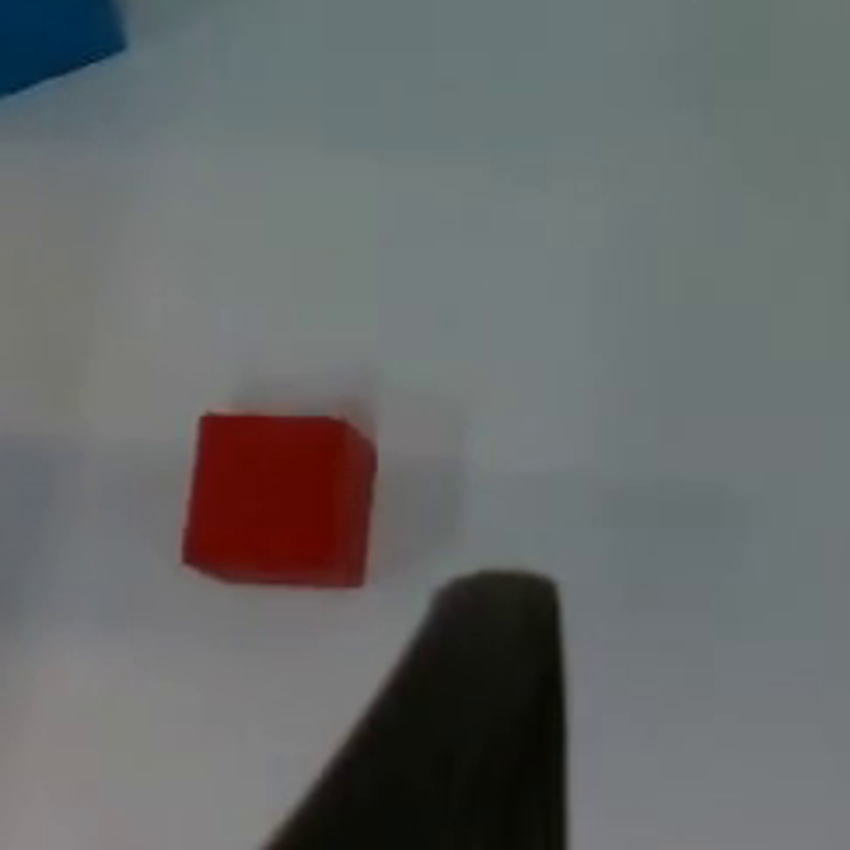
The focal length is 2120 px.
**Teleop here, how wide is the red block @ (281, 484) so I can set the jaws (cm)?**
3 centimeters.

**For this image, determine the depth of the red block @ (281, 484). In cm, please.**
41 centimeters.

